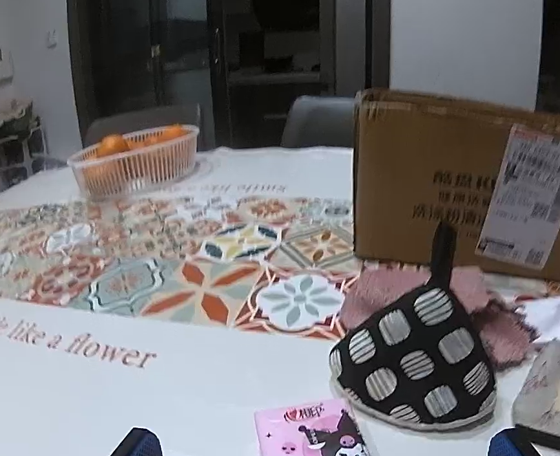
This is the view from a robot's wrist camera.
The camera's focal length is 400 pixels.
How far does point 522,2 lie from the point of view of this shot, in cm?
113 cm.
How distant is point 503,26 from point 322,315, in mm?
1477 mm.
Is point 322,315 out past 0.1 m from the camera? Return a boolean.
True
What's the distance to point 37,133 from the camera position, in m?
1.93 m.
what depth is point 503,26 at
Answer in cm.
120 cm.
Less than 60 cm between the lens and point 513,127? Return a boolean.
True
